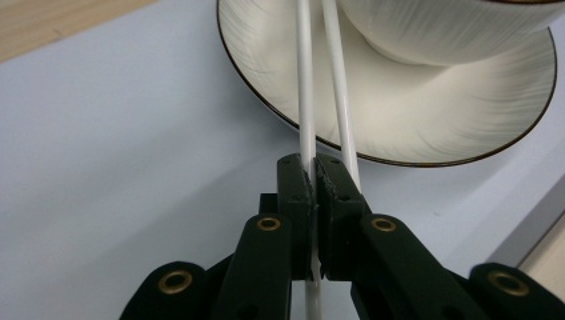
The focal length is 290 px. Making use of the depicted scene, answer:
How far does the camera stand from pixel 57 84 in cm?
16.0

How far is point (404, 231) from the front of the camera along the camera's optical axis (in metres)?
0.069

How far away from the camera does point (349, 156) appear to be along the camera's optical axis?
10.5 centimetres

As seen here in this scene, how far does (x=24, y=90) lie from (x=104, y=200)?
0.270ft

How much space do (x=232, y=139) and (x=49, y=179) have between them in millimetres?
92

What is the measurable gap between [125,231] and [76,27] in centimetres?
15.6

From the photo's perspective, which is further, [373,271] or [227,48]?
[227,48]

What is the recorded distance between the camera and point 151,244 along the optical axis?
0.134m

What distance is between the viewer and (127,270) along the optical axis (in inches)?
5.08

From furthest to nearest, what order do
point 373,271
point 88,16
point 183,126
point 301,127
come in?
point 88,16 > point 183,126 > point 301,127 > point 373,271

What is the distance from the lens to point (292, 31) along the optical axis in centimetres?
17.8

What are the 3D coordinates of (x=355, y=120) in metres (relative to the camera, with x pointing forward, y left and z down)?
(0.158, -0.040, -0.022)

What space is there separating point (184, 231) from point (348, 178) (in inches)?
3.44

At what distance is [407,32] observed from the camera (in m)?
0.124

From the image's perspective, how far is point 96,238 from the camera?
0.133 meters

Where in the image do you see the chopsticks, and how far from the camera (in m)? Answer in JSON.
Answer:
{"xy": [304, 86], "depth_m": 0.115}

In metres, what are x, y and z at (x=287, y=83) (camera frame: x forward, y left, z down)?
(0.163, -0.003, -0.043)

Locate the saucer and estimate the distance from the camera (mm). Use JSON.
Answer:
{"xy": [425, 126], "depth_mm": 157}

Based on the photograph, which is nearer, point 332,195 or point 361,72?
point 332,195
